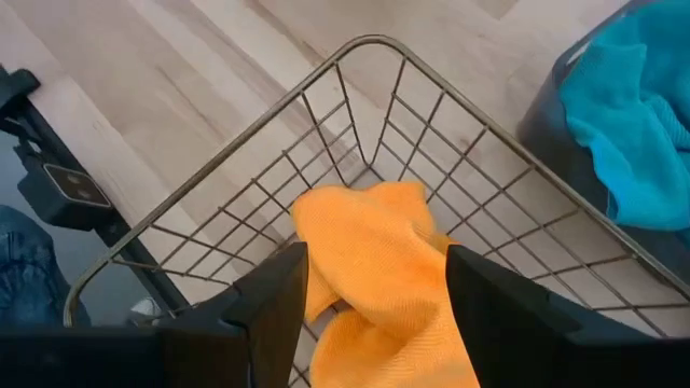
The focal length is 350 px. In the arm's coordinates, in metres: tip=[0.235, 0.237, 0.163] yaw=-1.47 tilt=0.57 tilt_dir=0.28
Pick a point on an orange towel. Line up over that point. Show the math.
Orange towel: at (399, 276)
Going straight down, the gripper lands at: (382, 261)
Offset right in the image ≈ 0.009 m
Offset up in the image ≈ -0.008 m
Image right, in the arm's axes = (cos(yaw), sin(yaw)) = (cos(-1.47), sin(-1.47)) = (0.101, -0.995)
Image up, in the arm's axes = (-sin(yaw), cos(yaw)) = (0.995, 0.101)
Move = offset right * image right + offset up * image up = 0.009 * (0.101, -0.995) + (-0.008) * (0.995, 0.101) = (-0.007, -0.010) m
Target = tip + move = (0.235, 0.237) + (-0.007, -0.010) = (0.228, 0.227) m
Length of the move = sqrt((-0.007)^2 + (-0.010)^2) = 0.012 m
Lined up already (within 0.02 m)? 0.012 < 0.02, so yes
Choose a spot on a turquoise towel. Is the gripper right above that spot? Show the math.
Turquoise towel: at (626, 85)
Going straight down, the gripper lands at: (382, 261)
Offset right in the image ≈ 0.162 m
Offset up in the image ≈ 0.115 m
Image right, in the arm's axes = (cos(yaw), sin(yaw)) = (cos(-1.47), sin(-1.47)) = (0.101, -0.995)
Image up, in the arm's axes = (-sin(yaw), cos(yaw)) = (0.995, 0.101)
Move = offset right * image right + offset up * image up = 0.162 * (0.101, -0.995) + 0.115 * (0.995, 0.101) = (0.131, -0.150) m
Target = tip + move = (0.235, 0.237) + (0.131, -0.150) = (0.366, 0.087) m
Length of the move = sqrt(0.131^2 + (-0.150)^2) = 0.199 m
Lined up (within 0.02 m)? 0.199 >= 0.02, so no
